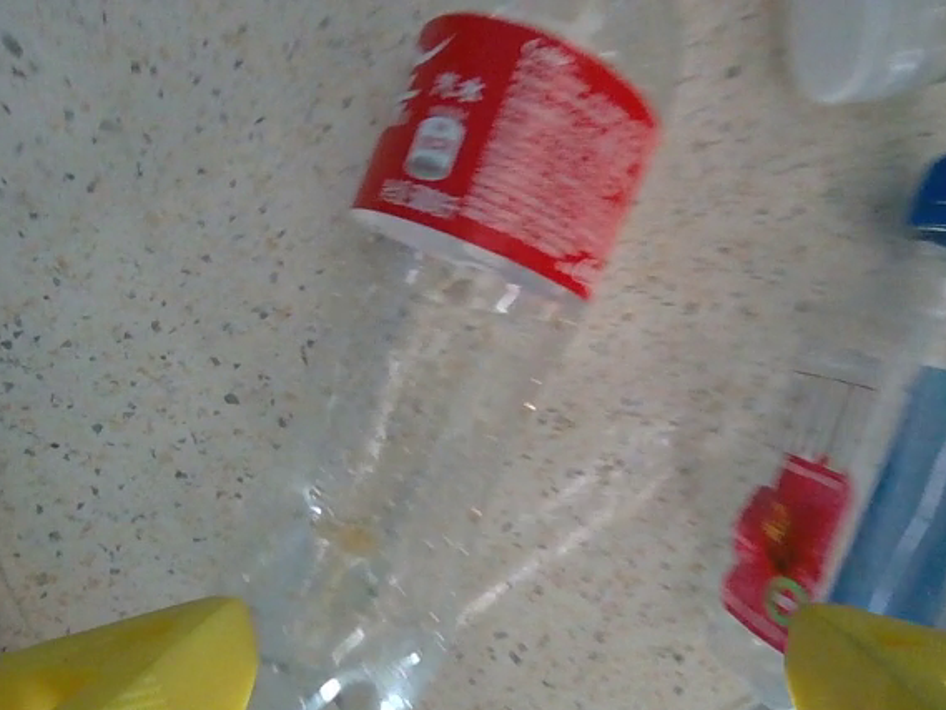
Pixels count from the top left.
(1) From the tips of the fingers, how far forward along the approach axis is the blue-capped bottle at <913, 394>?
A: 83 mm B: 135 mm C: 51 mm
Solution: A
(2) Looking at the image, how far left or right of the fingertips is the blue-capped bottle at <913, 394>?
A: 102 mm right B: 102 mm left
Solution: A
